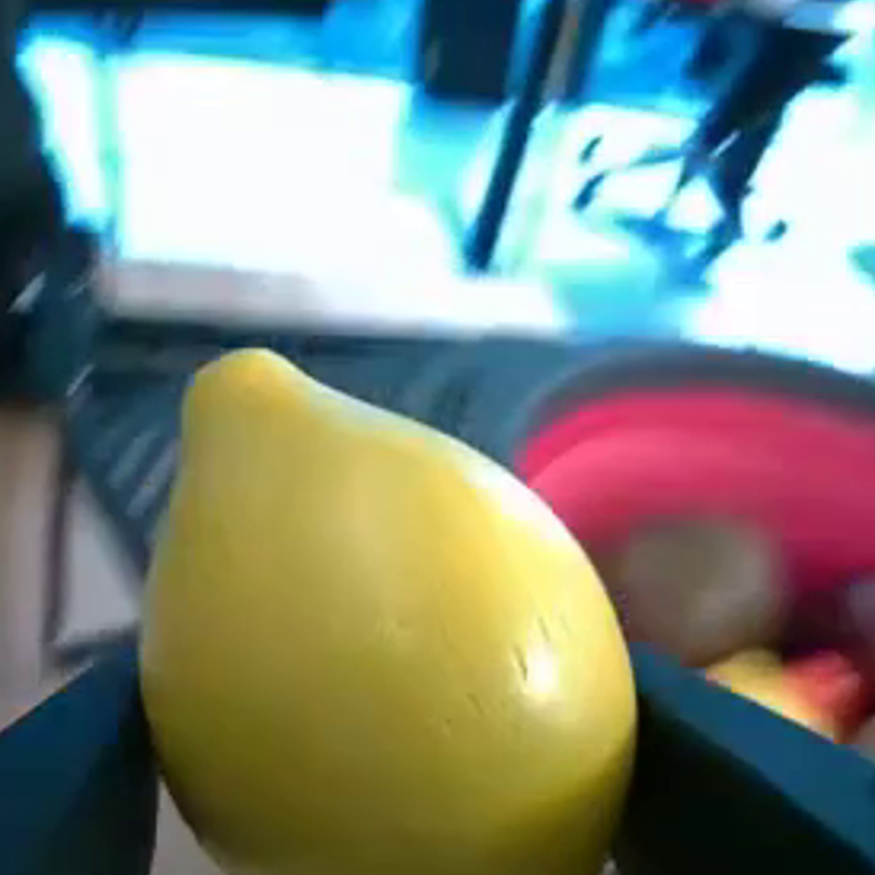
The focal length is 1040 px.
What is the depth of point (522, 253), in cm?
284.9
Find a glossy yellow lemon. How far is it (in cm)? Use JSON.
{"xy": [388, 688], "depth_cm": 8.1}
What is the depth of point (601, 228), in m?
3.072
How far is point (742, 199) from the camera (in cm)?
297.2
